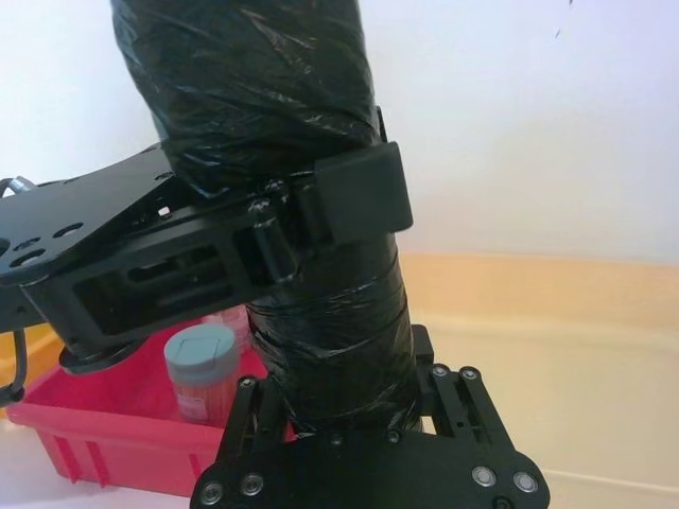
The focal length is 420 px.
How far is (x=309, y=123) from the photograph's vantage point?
0.083 m

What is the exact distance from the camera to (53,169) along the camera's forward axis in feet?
1.866

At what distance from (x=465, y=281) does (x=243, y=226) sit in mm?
373

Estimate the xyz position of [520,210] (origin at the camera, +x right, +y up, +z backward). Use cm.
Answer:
(18.9, 4.7, -44.0)

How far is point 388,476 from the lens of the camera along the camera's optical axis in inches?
4.00

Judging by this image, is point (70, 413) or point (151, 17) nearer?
point (151, 17)

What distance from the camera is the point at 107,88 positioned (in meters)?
0.493

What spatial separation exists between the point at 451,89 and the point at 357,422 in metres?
0.365

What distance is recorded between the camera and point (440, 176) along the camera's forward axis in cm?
44.5

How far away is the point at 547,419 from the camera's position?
32.7cm

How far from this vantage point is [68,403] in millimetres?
299

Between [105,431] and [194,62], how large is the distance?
24.5 centimetres

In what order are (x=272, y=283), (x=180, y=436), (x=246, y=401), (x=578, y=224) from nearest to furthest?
(x=272, y=283) < (x=246, y=401) < (x=180, y=436) < (x=578, y=224)

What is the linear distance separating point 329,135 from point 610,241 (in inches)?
17.67

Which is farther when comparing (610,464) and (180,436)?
(610,464)

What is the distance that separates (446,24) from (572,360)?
0.331 meters

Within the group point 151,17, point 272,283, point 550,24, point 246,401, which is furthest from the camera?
point 550,24

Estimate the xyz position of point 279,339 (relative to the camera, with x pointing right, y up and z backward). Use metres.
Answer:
(-0.017, -0.024, -0.116)

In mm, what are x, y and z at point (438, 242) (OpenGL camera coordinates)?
(111, 14, -476)

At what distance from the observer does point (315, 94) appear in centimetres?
8.1

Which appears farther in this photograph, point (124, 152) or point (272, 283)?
point (124, 152)

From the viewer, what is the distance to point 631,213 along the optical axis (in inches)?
16.41

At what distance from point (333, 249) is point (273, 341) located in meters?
0.036
